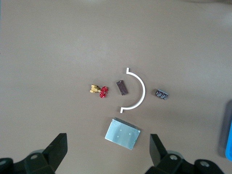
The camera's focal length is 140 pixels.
1. Looking at this frame, how far are the fingertips from the capacitor at (122, 87)? Answer in millimetres. Just the number.
447
